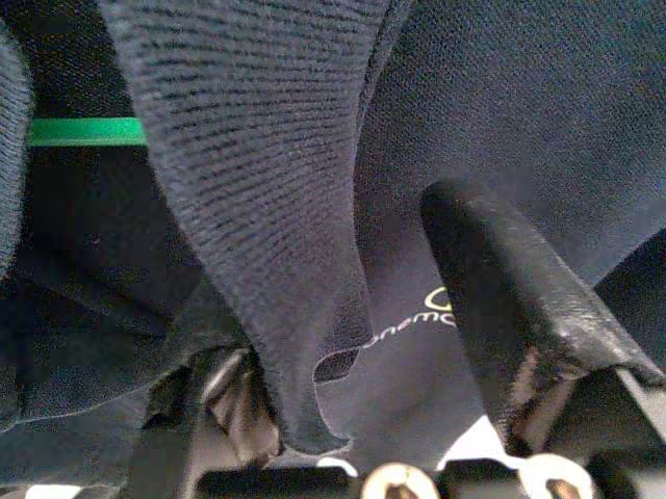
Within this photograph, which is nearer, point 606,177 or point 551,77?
point 551,77

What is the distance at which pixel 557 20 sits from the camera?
8.8 centimetres

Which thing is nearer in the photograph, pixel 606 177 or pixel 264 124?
pixel 264 124

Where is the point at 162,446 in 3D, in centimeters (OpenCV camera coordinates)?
(-2.7, 3.1, 6.5)

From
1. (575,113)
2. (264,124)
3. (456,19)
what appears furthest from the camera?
(575,113)

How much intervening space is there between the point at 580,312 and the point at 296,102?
0.051m

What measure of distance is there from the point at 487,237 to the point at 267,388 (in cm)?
4.3

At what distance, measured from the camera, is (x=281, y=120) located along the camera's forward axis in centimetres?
6.2

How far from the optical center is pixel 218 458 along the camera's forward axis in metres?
0.069

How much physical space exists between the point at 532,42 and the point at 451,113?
22mm

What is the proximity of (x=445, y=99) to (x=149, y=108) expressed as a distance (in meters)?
0.066

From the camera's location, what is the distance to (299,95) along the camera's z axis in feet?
0.198

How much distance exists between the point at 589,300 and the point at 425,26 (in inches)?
2.31

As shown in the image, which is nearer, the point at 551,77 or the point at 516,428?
the point at 516,428

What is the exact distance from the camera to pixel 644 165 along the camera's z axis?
0.112 meters

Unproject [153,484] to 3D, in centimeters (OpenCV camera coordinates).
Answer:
(-3.2, 4.2, 7.3)

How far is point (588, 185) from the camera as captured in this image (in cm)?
12.1

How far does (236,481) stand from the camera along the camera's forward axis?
72 millimetres

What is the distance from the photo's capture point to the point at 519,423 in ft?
0.225

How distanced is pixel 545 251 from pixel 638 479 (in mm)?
40

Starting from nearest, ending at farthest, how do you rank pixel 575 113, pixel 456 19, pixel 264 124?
1. pixel 264 124
2. pixel 456 19
3. pixel 575 113

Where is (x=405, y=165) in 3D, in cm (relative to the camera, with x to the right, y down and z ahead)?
(1.8, -2.1, 10.8)

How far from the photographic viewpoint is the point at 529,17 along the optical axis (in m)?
0.089
